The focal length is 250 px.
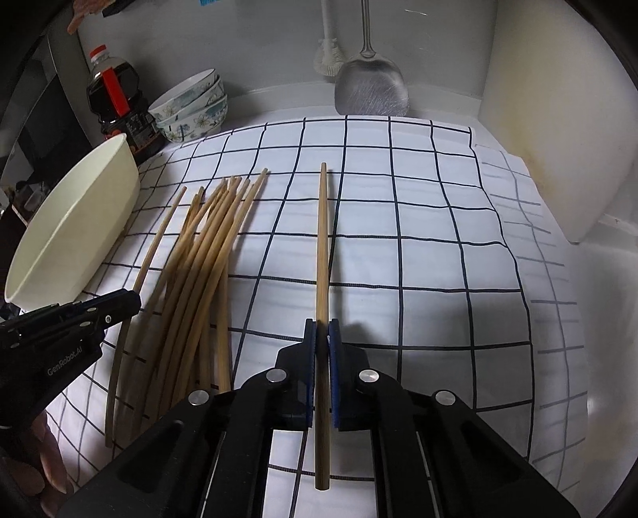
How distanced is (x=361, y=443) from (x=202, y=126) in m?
0.39

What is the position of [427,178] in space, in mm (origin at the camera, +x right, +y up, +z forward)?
(103, 89, 208)

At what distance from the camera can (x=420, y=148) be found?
0.711 feet

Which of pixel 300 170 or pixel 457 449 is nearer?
pixel 457 449

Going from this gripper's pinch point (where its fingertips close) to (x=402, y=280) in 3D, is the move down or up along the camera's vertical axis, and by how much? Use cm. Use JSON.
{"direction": "up", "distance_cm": 3.1}

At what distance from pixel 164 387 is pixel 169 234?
0.473 ft

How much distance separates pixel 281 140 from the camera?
0.793 ft

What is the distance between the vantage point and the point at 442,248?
0.16 meters

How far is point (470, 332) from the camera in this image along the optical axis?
12.8 cm

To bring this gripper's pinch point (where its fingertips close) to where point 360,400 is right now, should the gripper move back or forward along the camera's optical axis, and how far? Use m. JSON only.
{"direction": "back", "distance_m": 0.060}

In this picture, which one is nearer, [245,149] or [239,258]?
[239,258]

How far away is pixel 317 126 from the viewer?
23.9cm

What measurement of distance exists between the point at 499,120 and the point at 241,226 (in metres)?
0.38

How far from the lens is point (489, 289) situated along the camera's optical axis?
139 millimetres

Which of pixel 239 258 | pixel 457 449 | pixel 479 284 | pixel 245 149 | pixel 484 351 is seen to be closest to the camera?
pixel 457 449

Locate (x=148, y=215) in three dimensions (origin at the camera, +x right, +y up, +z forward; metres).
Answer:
(-0.195, 0.064, 0.224)

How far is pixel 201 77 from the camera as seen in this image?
25.6cm

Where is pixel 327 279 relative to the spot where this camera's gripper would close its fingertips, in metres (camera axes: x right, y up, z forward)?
(0.003, 0.032, 0.018)

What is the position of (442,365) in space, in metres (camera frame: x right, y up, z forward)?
(0.070, -0.054, 0.122)

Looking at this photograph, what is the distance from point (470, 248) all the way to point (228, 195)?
0.21 meters

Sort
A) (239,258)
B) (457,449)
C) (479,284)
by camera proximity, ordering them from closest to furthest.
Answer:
(457,449), (479,284), (239,258)

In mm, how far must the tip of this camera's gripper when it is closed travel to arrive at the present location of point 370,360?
30

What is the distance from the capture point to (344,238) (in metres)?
0.18

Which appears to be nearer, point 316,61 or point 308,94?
point 316,61

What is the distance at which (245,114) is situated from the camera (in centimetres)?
34.0

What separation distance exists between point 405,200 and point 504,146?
0.761 ft
